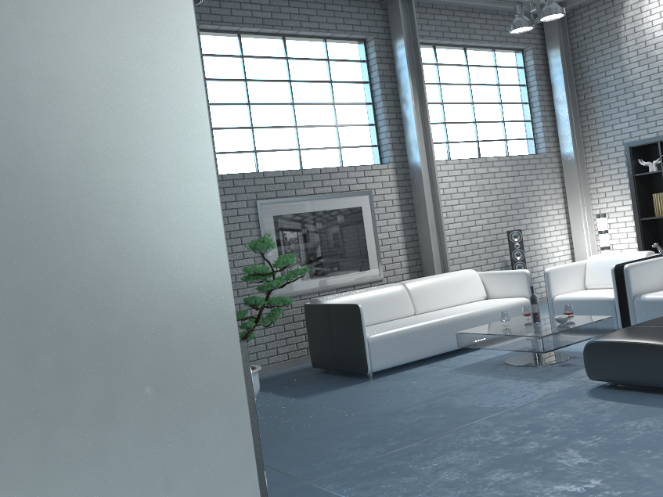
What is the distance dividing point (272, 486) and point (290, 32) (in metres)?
5.24

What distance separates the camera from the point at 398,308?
22.6ft

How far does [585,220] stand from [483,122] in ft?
6.62

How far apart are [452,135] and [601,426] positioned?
219 inches

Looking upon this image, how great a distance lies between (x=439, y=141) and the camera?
876 centimetres

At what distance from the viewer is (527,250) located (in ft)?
30.4

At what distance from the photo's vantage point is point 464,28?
29.1 feet

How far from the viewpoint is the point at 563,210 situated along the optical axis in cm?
976

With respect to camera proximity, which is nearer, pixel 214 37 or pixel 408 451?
pixel 408 451

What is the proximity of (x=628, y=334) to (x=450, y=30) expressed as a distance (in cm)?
525

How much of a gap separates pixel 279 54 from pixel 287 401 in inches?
152

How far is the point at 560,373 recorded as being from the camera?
5293 mm

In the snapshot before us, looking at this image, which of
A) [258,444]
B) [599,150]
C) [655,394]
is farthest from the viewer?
[599,150]

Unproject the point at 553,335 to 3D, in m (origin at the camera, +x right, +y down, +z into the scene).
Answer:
(1.69, 0.66, 5.34)

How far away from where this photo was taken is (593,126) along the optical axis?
9560 mm

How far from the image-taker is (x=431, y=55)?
346 inches

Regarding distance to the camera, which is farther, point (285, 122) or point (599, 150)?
point (599, 150)

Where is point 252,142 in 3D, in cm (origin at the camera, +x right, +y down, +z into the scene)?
(-83, -110, 721)

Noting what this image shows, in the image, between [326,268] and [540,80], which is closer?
[326,268]

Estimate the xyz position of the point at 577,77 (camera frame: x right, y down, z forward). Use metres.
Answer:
(3.38, -2.36, 9.67)

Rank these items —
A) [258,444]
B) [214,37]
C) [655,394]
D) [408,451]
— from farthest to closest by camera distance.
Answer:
[214,37] > [655,394] > [408,451] > [258,444]

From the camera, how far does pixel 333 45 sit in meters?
7.90

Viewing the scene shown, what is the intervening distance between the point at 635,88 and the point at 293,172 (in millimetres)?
4798
